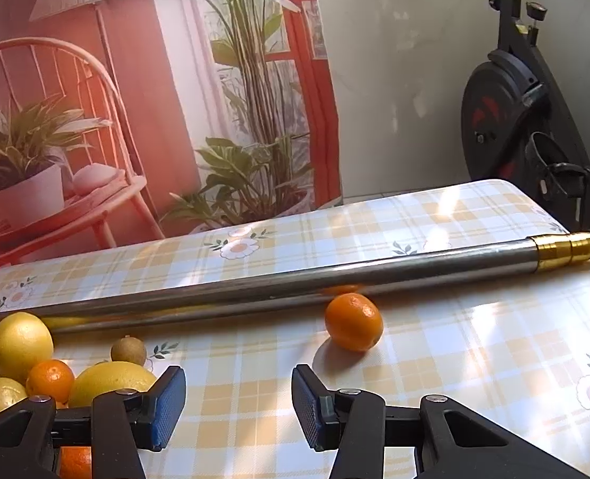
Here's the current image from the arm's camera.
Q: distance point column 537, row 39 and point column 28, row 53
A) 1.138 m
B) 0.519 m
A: A
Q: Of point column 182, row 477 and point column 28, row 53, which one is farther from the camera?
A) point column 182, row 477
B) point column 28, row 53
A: B
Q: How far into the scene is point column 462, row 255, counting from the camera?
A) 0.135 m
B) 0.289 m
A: B
